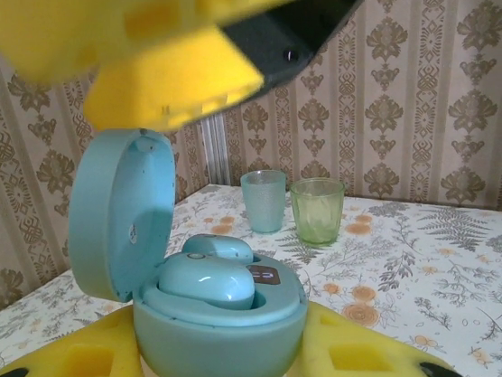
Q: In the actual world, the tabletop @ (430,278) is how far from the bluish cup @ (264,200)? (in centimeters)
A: 26.0cm
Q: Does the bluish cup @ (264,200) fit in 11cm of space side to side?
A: Yep
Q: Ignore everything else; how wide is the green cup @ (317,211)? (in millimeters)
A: 75mm
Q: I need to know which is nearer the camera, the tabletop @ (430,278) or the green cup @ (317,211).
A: The tabletop
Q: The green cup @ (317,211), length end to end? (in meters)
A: 0.108m
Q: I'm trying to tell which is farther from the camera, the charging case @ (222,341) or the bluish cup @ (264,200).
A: The bluish cup
